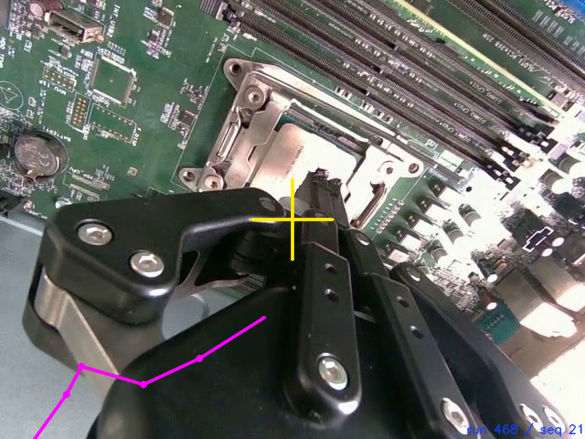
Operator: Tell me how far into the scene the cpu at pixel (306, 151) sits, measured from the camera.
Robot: It's 0.162 meters away.
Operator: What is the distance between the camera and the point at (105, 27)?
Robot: The point at (105, 27) sits about 0.145 meters away.
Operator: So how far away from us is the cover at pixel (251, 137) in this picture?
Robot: Estimated at 0.161 meters.
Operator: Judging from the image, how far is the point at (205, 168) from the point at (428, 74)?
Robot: That's roughly 0.106 meters.
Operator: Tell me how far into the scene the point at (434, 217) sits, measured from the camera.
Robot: It's 0.182 meters away.
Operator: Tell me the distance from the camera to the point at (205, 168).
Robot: Approximately 0.170 meters.
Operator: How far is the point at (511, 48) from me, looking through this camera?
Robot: It's about 0.147 meters away.
